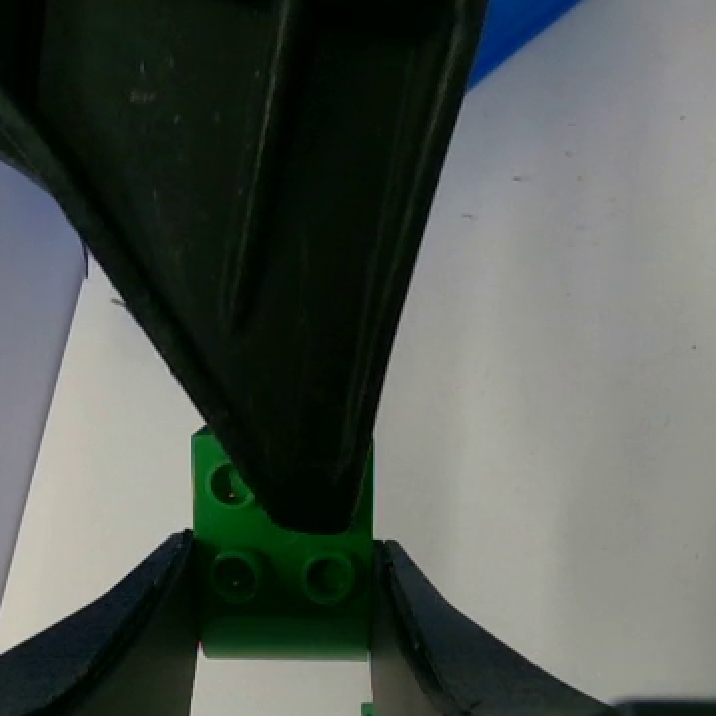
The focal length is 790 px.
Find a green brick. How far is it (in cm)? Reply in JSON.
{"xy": [279, 620], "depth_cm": 13.9}
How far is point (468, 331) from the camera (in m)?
0.451
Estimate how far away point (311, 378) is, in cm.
11.4
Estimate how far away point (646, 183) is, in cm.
43.2
